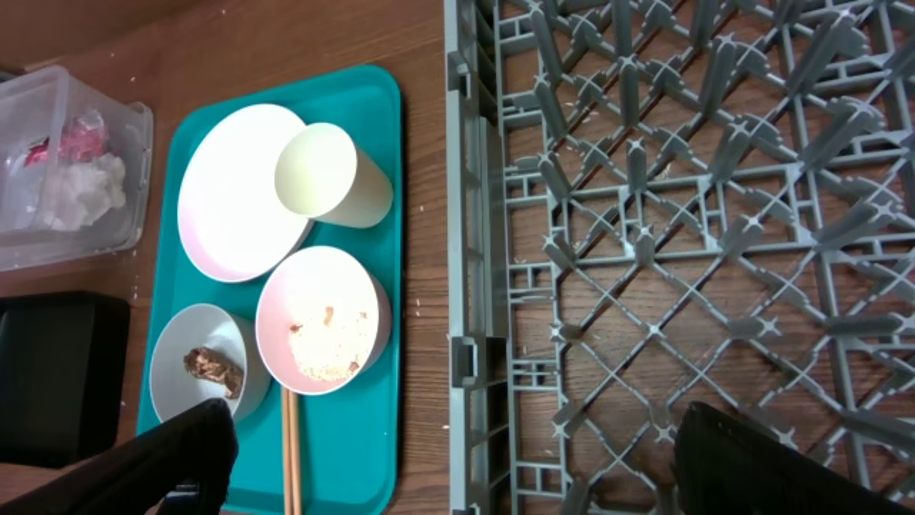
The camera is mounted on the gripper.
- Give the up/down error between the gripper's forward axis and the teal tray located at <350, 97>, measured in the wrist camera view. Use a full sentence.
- In the end effector frame, the vertical misalignment between the approach axis and the teal tray is 2.2 centimeters up.
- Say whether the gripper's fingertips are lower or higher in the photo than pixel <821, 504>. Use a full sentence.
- In the photo, the gripper's fingertips appear higher than pixel <821, 504>.
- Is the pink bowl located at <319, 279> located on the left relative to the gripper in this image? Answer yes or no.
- Yes.
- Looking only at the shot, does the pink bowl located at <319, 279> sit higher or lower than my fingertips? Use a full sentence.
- The pink bowl located at <319, 279> is higher in the shot.
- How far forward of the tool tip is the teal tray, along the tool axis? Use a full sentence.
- Ignoring sideways offset, the teal tray is ahead of the fingertips along the gripper's pointing direction by 41.4 centimeters.
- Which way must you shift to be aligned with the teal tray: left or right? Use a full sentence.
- With the gripper as reference, the teal tray sits to the left.
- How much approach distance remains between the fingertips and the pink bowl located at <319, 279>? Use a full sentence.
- The gripper's remaining advance to be level with the pink bowl located at <319, 279> is 28.7 centimeters.
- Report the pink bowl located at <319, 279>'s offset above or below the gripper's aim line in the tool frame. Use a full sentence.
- The up/down move of the end effector in its own frame that lines it up with the pink bowl located at <319, 279> is 11.6 centimeters down.
